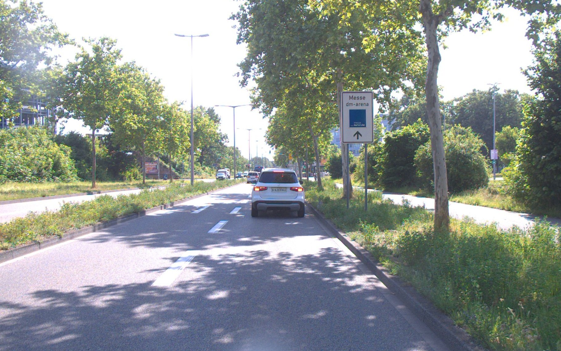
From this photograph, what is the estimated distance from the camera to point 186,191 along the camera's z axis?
29304mm

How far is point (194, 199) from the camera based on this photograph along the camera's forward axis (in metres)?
27.8

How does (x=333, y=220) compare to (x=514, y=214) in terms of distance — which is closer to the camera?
(x=333, y=220)

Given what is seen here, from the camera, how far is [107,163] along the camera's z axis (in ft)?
258

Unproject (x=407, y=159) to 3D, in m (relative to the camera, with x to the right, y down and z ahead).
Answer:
(10.52, -1.27, 41.24)

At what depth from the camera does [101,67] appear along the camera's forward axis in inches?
1523

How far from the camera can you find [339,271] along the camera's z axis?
7.67 m

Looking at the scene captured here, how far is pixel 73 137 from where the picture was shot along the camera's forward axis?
74533 mm

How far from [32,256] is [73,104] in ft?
102

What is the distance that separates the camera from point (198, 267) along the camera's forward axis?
312 inches

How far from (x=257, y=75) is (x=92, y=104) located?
18.4 m

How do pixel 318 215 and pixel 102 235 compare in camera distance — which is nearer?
pixel 102 235

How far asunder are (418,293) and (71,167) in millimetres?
64291

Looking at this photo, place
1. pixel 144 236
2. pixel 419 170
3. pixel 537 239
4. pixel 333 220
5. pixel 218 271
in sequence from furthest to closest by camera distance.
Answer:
pixel 419 170
pixel 333 220
pixel 144 236
pixel 537 239
pixel 218 271

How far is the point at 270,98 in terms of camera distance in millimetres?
26431

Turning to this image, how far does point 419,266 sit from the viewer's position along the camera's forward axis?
7.07m

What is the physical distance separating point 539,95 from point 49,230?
671 inches

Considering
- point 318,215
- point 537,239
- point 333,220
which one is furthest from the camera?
point 318,215

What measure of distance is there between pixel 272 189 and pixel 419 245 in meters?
8.87

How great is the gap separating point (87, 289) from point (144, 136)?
4599 centimetres

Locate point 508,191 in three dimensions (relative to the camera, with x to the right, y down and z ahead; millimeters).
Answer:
(9456, 630, 20649)

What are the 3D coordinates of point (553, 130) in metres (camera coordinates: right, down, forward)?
(9.56, -1.51, 17.43)

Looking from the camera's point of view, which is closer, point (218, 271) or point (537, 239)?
point (218, 271)
